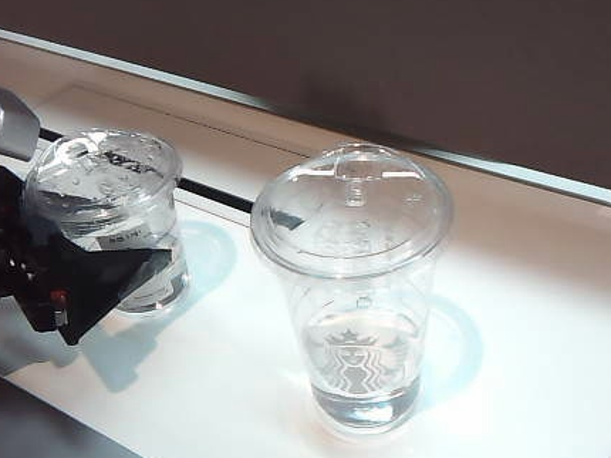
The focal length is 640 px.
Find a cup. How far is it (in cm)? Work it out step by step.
Pixel: (103, 179)
Edges: (68, 137), (188, 277)
Span in the image = √((188 - 68)² + (277 - 137)²) = 184 px
True span ≈ 12.4 cm
Depth = focal length × true span / span in the image = 640 × 12.4 / 184 = 43.1 cm
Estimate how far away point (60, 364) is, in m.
0.437
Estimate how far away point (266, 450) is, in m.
0.379
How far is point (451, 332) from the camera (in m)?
0.435
